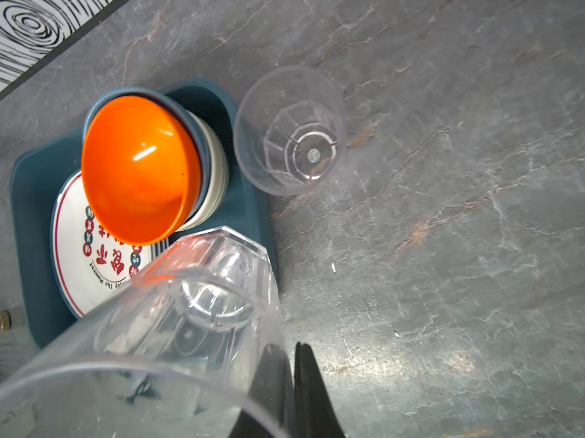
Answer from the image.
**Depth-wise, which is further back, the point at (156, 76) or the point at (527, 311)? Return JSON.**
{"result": "point at (156, 76)"}

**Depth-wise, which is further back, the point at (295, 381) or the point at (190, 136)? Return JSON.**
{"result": "point at (190, 136)"}

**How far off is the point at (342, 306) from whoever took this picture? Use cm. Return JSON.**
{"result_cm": 25.5}

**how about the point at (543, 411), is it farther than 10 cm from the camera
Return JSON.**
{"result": true}

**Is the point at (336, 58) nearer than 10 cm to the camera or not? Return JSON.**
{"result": false}

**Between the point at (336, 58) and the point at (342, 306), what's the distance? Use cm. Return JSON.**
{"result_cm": 23.5}

